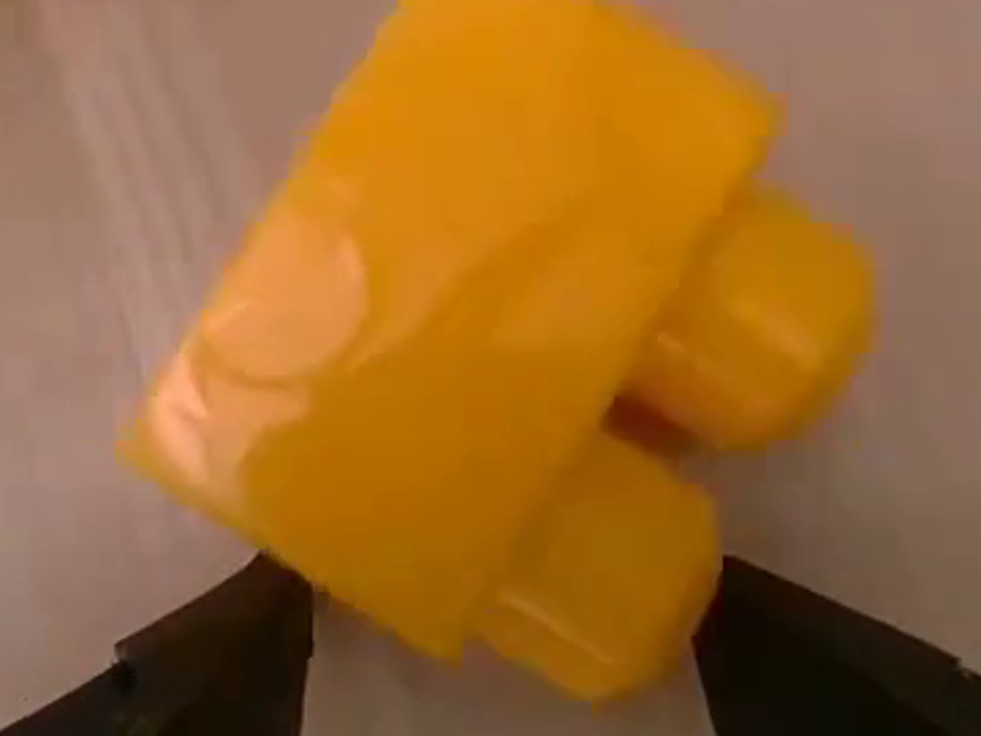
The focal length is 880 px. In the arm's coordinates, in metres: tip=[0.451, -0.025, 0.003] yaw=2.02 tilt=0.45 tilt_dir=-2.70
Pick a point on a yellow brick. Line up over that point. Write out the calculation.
Yellow brick: at (447, 370)
Where the gripper would land: (506, 612)
Gap right in the image ≈ -0.008 m
Gap up in the image ≈ 0.024 m
Image right, in the arm's axes = (cos(yaw), sin(yaw)) = (cos(2.02), sin(2.02)) = (-0.434, 0.901)
Image up, in the arm's axes = (-sin(yaw), cos(yaw)) = (-0.901, -0.434)
Move = gap right × image right + gap up × image up = -0.008 × (-0.434, 0.901) + 0.024 × (-0.901, -0.434) = (-0.018, -0.018) m
New position = tip + move = (0.451, -0.025) + (-0.018, -0.018) = (0.433, -0.043) m
Distance to move = √((-0.018)² + (-0.018)²) = 0.025 m
Lined up already (within 0.02 m)? 0.025 ≥ 0.02, so no
